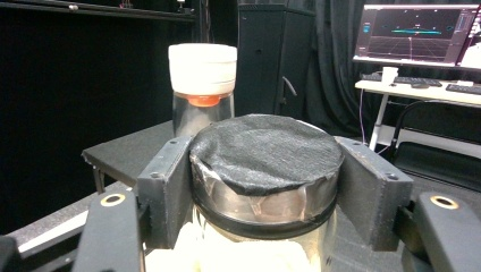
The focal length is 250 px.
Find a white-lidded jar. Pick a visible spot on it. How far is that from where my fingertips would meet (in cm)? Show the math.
Where the fingertips would meet: at (259, 150), depth ≈ 11.2 cm
White-lidded jar: at (202, 62), depth ≈ 18.7 cm
Ahead = object depth − fingertip depth = 18.7 − 11.2 = 7.5 cm
Right of the fingertips ≈ -3.7 cm
Down from the fingertips ≈ -6.2 cm
Distance = √(ahead² + right² + down²) = √(7.5² + (-3.7)² + (-6.2)²) = 10.4 cm
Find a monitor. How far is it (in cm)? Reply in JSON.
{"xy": [411, 34], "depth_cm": 154.1}
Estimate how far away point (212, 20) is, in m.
1.540
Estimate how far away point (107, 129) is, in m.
1.258
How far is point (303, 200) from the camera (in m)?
0.063
